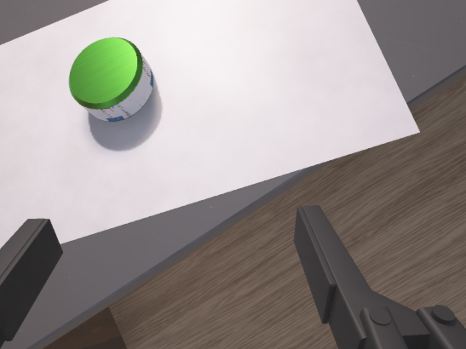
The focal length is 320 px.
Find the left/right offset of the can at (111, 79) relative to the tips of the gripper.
8.7 centimetres to the left.
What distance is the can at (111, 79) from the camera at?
I'd say 32.4 centimetres.
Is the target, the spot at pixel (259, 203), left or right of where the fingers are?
Confirmed: right.
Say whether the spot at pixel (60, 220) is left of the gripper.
Yes
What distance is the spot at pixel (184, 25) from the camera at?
36.5 centimetres or so.
